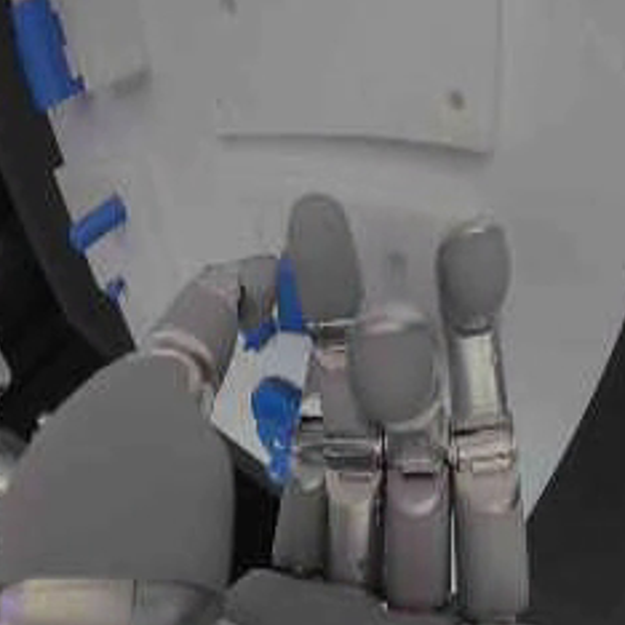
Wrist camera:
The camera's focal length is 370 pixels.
| the point at x=554, y=618 depth | 17.2 centimetres |
| the point at x=442, y=33 distance from the point at x=444, y=223 | 4.7 centimetres |
| d(the point at x=68, y=6, the point at x=554, y=618) | 40.4 centimetres |
| the point at x=578, y=556 depth | 14.5 centimetres |
| nearer item, the point at x=68, y=6 vs the point at x=442, y=33 | the point at x=442, y=33 |
